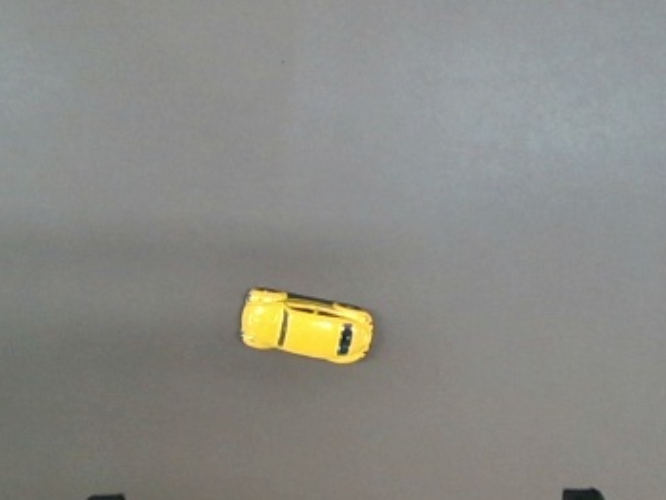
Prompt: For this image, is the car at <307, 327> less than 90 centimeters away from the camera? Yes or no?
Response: Yes.

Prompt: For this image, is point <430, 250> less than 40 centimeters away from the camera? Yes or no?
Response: No.

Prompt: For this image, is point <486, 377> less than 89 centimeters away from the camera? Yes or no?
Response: Yes.

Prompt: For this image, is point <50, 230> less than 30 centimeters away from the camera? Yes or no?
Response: No.

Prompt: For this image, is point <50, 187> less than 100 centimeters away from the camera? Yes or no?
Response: Yes.

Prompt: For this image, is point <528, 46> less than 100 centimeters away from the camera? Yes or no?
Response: Yes.

